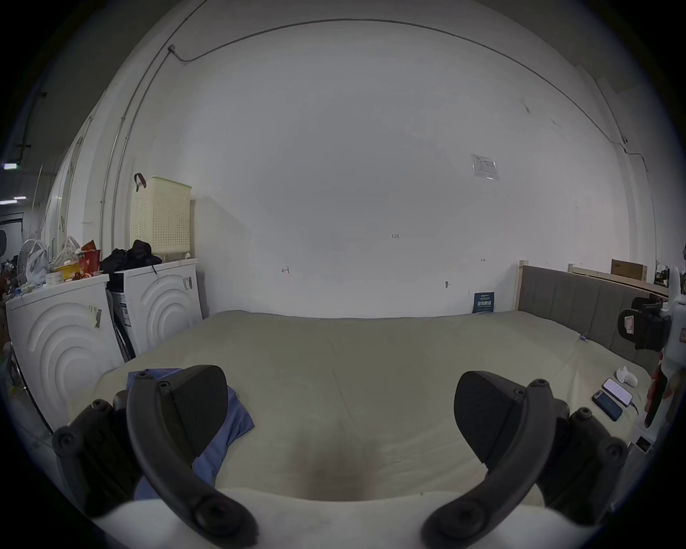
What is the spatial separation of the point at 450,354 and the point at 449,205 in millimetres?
875

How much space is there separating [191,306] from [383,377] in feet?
3.802

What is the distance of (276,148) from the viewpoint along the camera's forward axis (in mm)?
1078

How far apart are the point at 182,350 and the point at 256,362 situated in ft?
1.150

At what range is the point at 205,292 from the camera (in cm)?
122.8

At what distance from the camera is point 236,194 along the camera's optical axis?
1130mm

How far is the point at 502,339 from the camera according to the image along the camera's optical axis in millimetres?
708

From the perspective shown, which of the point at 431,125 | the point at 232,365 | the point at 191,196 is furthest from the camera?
the point at 191,196

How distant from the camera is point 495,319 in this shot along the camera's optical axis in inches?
37.37

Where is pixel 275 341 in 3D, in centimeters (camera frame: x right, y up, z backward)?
(-29.5, -28.5, -81.9)

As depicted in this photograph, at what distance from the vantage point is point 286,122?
104.7cm

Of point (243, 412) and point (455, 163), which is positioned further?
point (455, 163)

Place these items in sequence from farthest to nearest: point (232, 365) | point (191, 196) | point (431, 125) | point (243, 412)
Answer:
1. point (191, 196)
2. point (431, 125)
3. point (232, 365)
4. point (243, 412)

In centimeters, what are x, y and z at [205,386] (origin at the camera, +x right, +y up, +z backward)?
(-5.9, -4.8, -6.5)

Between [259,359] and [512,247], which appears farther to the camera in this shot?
[512,247]

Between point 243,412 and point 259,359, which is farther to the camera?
point 259,359

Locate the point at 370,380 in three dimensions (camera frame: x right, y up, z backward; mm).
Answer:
(83, -318, -561)

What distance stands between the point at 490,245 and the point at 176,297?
1.953m

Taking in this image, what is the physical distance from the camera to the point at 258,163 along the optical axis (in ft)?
3.598

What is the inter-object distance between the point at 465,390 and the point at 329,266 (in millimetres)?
1103

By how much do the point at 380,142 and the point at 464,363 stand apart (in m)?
1.226

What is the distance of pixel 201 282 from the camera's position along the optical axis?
1220 millimetres

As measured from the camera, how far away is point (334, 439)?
1.115ft
